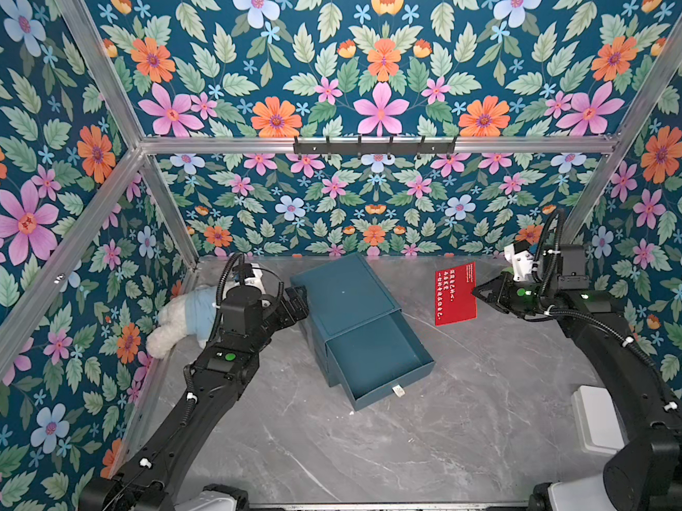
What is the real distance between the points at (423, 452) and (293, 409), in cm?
31.9
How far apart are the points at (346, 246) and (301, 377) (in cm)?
46.5
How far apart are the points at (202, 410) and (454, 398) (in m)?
0.632
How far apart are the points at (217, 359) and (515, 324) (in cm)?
82.7
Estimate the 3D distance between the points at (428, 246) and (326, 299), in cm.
51.5
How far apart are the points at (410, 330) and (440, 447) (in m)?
0.286
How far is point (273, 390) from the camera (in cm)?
94.4
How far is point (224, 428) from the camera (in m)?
0.887
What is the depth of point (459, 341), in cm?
103.5
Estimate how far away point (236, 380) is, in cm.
56.1
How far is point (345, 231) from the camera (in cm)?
118.2
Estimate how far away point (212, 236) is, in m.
1.200
